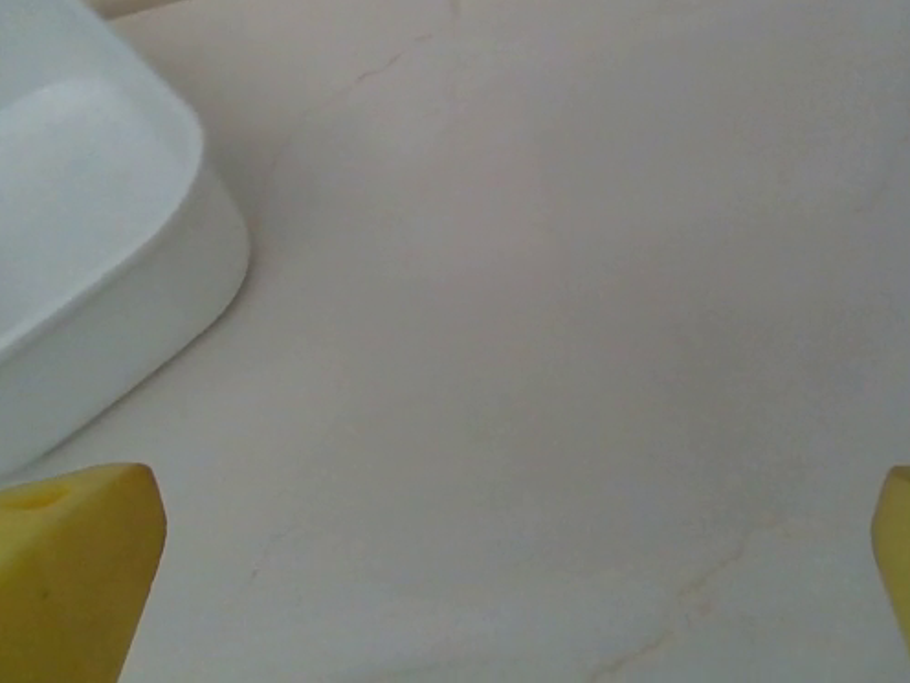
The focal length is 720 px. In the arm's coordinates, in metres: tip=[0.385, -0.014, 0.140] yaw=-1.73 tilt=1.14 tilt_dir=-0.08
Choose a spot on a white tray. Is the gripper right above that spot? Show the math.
White tray: pixel (85, 237)
Where the gripper would land: (598, 660)
Gap right in the picture ≈ -0.219 m
Gap up in the picture ≈ 0.168 m
Picture right, in the arm's axes = (cos(yaw), sin(yaw)) = (cos(-1.73), sin(-1.73)) = (-0.159, -0.987)
Picture up, in the arm's axes = (-sin(yaw), cos(yaw)) = (0.987, -0.159)
Move = gap right · picture right + gap up · picture up = -0.219 · (-0.159, -0.987) + 0.168 · (0.987, -0.159) = (0.201, 0.189) m
Goal = tip + move = (0.385, -0.014) + (0.201, 0.189) = (0.586, 0.175) m
Length of the move = √(0.201² + 0.189²) = 0.276 m
Lined up (within 0.02 m)? 0.276 ≥ 0.02, so no
